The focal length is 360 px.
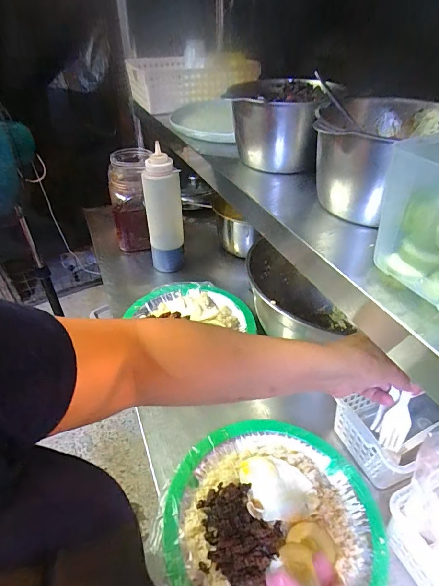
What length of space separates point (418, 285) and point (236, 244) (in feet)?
1.94

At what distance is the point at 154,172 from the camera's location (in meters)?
0.73

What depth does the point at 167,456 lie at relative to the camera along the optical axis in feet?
1.69

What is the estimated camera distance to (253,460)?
1.569 ft

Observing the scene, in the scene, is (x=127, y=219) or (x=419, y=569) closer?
(x=419, y=569)

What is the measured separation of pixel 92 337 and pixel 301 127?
40.2 cm

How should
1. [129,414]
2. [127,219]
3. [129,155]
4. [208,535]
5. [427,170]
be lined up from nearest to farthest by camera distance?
[427,170] < [208,535] < [127,219] < [129,155] < [129,414]

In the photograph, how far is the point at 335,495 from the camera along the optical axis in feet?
1.50

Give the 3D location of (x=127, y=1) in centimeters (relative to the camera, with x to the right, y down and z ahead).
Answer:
(-23.9, -75.4, 93.4)

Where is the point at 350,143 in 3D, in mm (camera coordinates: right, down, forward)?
(136, -155, 379)

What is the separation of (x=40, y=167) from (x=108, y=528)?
1.15 metres

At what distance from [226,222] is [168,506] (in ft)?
2.01

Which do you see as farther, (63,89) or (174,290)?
(63,89)

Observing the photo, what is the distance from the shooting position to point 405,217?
1.086 ft

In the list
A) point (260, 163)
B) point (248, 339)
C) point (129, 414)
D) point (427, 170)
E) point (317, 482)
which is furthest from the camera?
point (129, 414)

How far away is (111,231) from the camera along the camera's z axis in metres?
0.92

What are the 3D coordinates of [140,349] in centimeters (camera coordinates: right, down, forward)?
(-7.0, 5.0, 31.5)

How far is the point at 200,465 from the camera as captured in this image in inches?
19.00

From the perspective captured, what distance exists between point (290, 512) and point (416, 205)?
1.194 feet

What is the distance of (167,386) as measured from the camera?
33.0 centimetres

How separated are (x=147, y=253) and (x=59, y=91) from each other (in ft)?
3.41

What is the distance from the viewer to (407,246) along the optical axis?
0.34 m

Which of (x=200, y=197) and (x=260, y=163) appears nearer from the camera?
(x=260, y=163)
